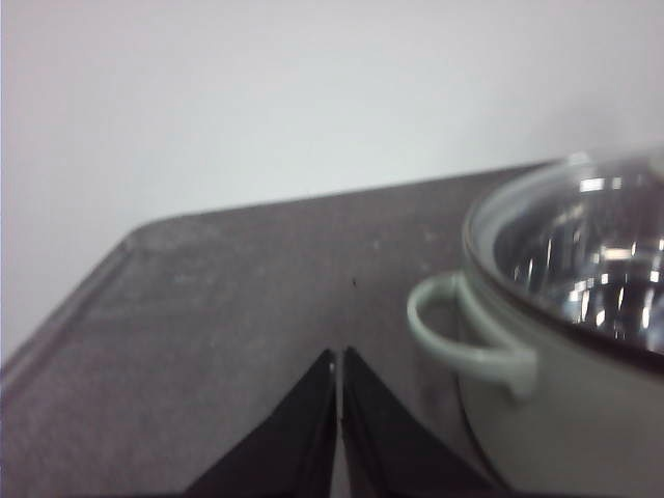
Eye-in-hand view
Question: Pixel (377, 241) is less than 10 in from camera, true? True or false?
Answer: False.

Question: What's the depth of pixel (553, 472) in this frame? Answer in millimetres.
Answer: 210 mm.

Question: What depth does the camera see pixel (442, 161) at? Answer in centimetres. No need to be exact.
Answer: 75 cm.

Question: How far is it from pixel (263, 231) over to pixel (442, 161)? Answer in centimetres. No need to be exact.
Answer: 31 cm.

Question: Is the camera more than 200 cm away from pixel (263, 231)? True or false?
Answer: False.

